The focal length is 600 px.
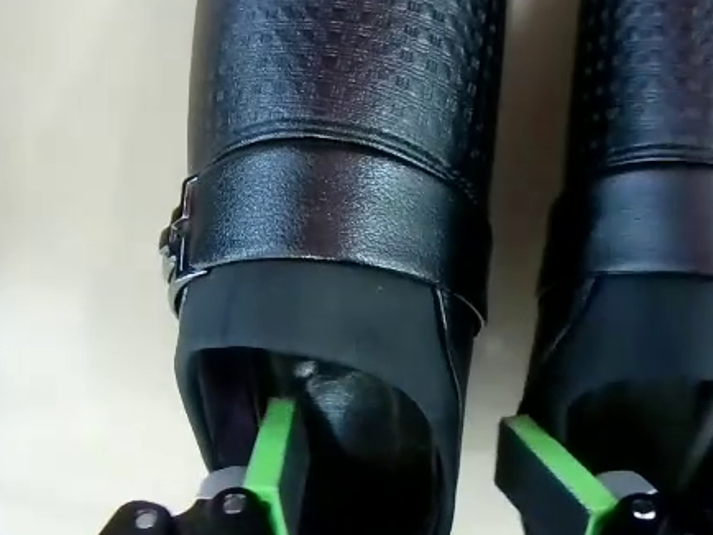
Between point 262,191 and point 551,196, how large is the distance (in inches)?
4.32

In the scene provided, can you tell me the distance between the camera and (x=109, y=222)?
215mm

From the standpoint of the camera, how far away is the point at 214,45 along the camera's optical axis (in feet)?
0.42

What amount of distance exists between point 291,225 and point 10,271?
0.19m

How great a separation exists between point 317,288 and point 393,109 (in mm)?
39

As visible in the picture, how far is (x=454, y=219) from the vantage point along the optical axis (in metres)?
0.12

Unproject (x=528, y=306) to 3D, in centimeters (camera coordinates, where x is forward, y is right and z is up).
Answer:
(20.5, 6.0, -1.4)

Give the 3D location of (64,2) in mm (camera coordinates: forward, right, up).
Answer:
(181, -105, 93)

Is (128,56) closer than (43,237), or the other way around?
(128,56)

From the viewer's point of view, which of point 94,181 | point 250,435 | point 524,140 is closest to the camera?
point 250,435

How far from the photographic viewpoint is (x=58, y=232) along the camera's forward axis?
0.22 metres

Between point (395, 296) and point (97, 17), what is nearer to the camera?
point (395, 296)

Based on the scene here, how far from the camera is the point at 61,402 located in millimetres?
260

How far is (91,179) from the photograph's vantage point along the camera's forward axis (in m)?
0.21

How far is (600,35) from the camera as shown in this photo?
0.13 m

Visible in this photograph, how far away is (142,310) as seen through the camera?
0.23m

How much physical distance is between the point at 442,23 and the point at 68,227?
16.7 cm

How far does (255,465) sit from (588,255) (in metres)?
0.08

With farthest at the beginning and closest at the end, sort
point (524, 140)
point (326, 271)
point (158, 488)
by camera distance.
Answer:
1. point (158, 488)
2. point (524, 140)
3. point (326, 271)

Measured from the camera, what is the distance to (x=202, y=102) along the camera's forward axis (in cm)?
12.4

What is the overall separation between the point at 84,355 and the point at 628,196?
22.6 cm

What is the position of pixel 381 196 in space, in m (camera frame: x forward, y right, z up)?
(0.112, 0.005, 0.013)

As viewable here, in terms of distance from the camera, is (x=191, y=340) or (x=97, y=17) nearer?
(x=191, y=340)
